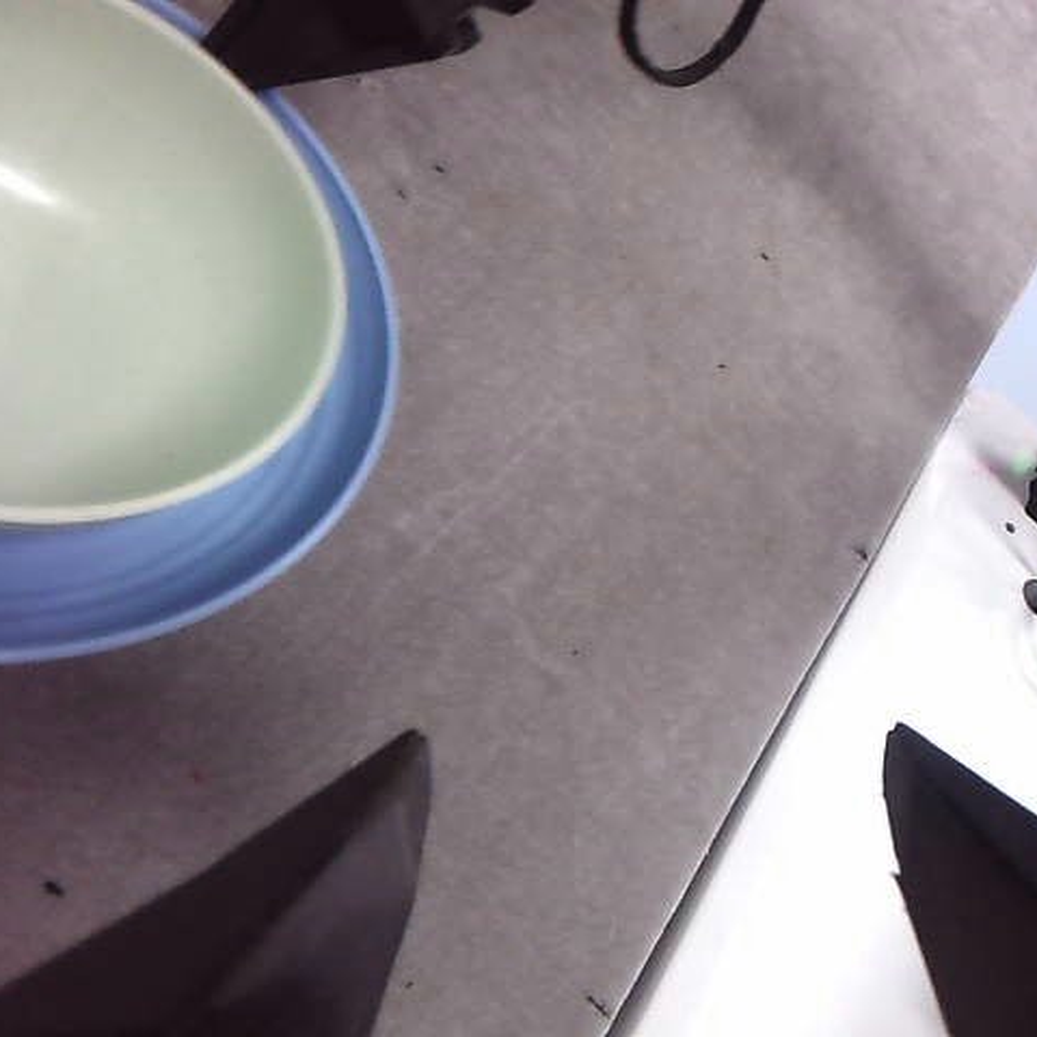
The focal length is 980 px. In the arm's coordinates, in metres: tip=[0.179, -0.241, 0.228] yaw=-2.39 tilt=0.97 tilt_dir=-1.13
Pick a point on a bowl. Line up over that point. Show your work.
Bowl: at (115, 260)
Spot straight below the gripper: (382, 962)
Gap right in the picture ~ -0.110 m
Gap up in the picture ~ 0.168 m
Picture right, in the arm's axes = (cos(yaw), sin(yaw)) = (cos(-2.39), sin(-2.39)) = (-0.731, -0.683)
Picture up, in the arm's axes = (-sin(yaw), cos(yaw)) = (0.683, -0.731)
Move = gap right * picture right + gap up * picture up = -0.110 * (-0.731, -0.683) + 0.168 * (0.683, -0.731) = (0.195, -0.048) m
New position = tip + move = (0.179, -0.241) + (0.195, -0.048) = (0.374, -0.289) m
Distance to move = sqrt(0.195**2 + (-0.048)**2) = 0.201 m
Lined up before moving (within 0.02 m)? 0.201 >= 0.02, so no
